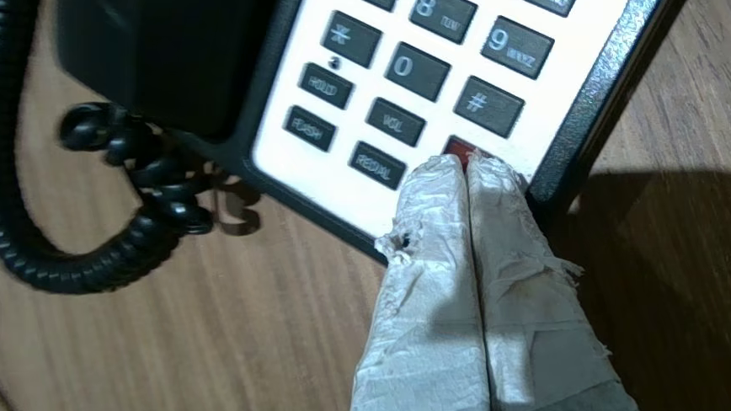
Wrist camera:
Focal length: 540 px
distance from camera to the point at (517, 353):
7.7 centimetres
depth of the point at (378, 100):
14.1 centimetres
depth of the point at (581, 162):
12.6 centimetres
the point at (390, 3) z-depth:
13.6 centimetres
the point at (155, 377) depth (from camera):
22.1 centimetres
